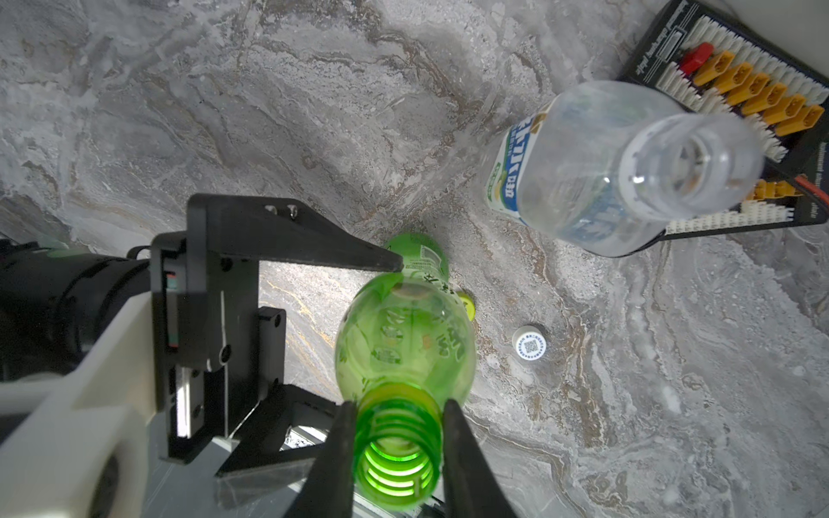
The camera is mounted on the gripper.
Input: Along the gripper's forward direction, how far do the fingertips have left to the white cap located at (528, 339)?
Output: 0.161 meters ahead.
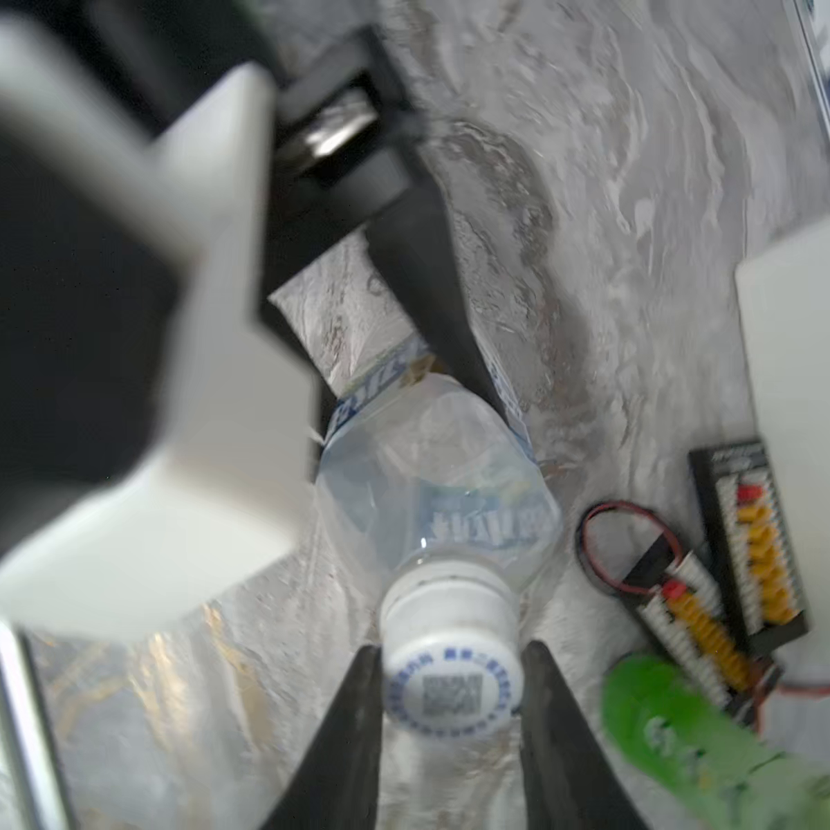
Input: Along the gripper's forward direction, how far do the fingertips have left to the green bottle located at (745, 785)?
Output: 0.067 meters ahead.
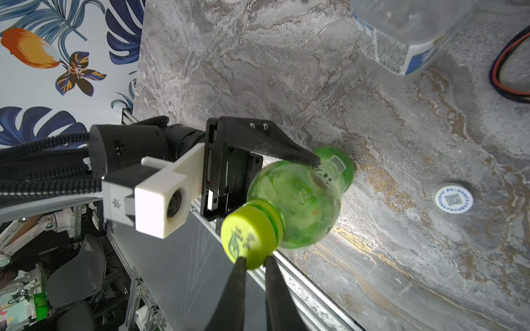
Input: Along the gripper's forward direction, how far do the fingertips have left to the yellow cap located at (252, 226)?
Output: 0.009 meters ahead.
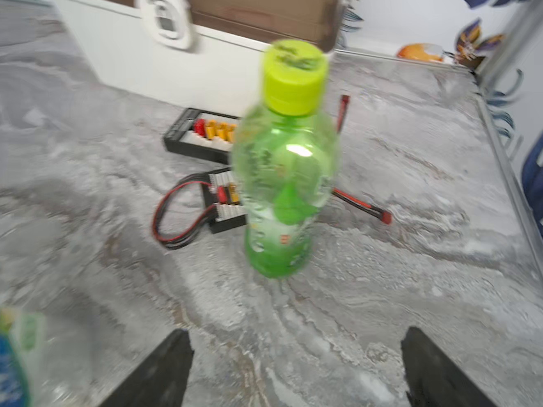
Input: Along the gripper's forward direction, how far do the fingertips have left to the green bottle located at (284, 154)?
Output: 0.067 meters ahead.
